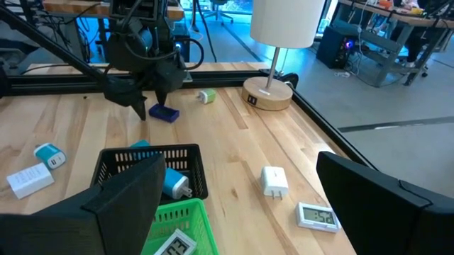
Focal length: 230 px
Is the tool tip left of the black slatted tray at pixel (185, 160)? no
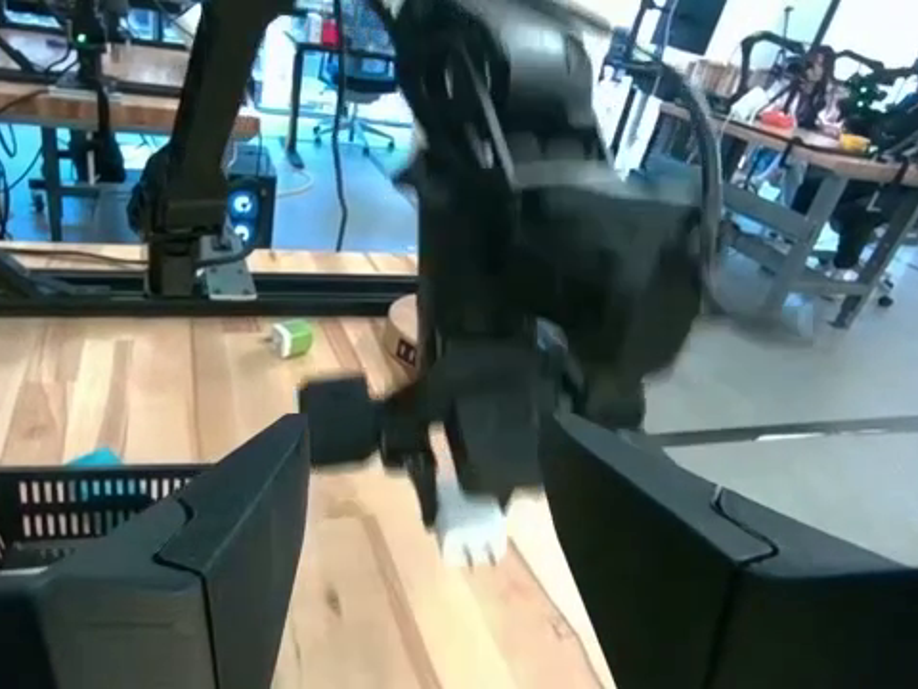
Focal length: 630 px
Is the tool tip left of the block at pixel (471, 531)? yes
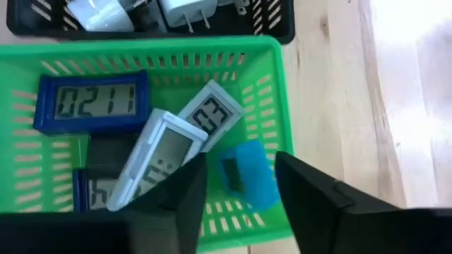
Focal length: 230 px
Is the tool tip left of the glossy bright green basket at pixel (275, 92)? yes
